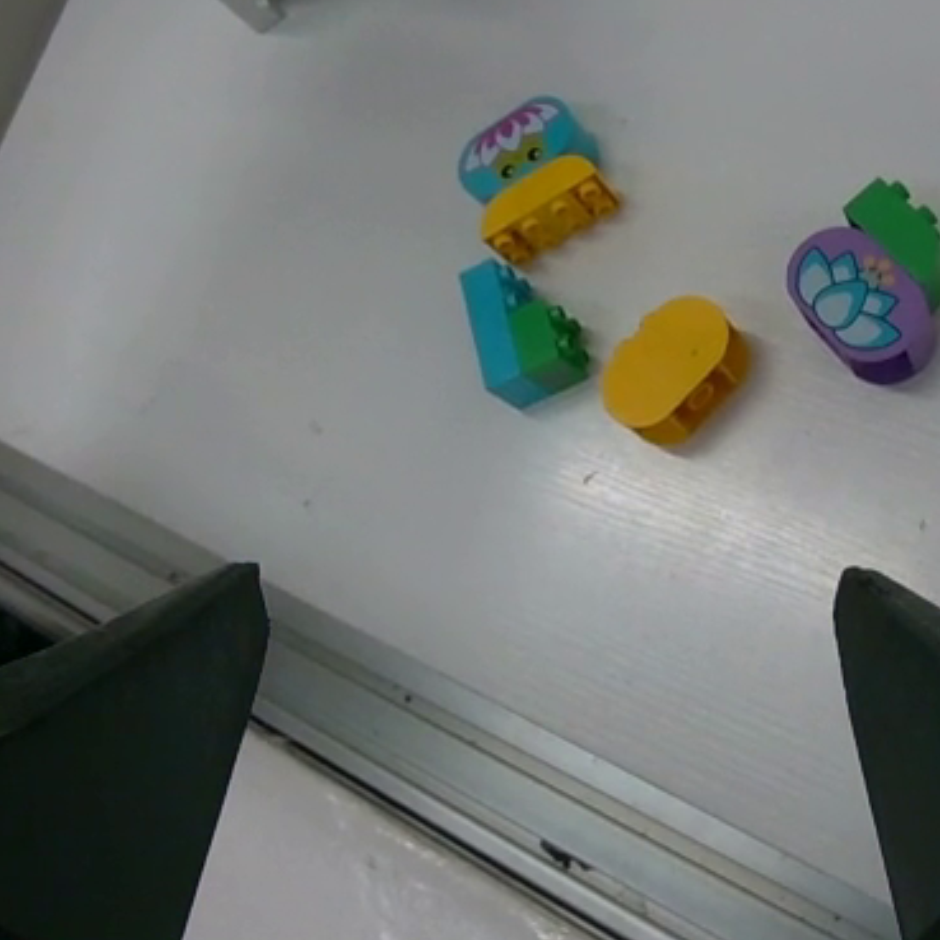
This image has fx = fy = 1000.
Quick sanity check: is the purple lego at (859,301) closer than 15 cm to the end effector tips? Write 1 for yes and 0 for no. 0
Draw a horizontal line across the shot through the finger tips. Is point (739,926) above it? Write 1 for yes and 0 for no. 0
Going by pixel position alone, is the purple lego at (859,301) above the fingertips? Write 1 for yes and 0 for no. 1
